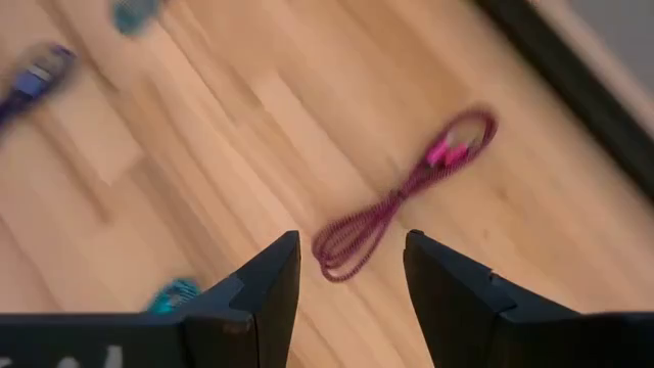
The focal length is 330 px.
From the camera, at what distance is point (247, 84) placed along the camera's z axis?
9.39 inches

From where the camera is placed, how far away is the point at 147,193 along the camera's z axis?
0.250 meters

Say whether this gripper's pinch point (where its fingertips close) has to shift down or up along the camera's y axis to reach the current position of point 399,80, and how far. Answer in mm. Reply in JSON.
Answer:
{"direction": "up", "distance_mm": 90}

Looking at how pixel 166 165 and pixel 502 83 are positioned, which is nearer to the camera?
pixel 502 83

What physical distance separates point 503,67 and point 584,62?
0.045 metres

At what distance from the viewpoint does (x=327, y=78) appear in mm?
230

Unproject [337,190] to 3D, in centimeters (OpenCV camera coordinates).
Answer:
(0.9, 0.3, 22.9)

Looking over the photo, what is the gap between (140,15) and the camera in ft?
0.824

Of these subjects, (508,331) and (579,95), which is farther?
(579,95)

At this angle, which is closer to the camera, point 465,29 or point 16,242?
point 465,29

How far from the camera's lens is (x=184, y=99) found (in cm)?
24.6

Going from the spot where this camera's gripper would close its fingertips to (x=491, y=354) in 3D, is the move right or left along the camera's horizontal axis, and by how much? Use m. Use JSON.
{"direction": "right", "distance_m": 0.021}

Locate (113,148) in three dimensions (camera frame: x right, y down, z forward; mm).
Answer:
(-164, -29, 255)

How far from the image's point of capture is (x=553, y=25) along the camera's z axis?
0.664 ft

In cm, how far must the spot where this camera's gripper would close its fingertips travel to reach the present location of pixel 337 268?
12.5

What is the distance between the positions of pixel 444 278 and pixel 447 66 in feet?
0.590

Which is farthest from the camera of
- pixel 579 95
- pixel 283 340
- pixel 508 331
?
pixel 579 95

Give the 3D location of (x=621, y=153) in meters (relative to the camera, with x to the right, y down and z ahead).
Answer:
(0.183, -0.020, 0.201)

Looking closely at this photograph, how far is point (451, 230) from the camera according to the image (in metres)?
0.218

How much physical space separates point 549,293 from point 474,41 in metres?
0.170

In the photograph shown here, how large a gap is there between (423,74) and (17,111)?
320mm

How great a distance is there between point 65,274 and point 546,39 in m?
0.385

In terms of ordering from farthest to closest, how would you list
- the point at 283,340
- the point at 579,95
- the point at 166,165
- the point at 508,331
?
the point at 166,165
the point at 579,95
the point at 283,340
the point at 508,331

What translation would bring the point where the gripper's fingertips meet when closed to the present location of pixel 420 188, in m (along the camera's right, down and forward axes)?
(0.053, -0.017, 0.108)

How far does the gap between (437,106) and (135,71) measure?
0.742ft

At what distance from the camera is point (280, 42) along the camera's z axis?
0.770 feet

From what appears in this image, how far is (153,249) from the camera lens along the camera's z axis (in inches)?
9.82
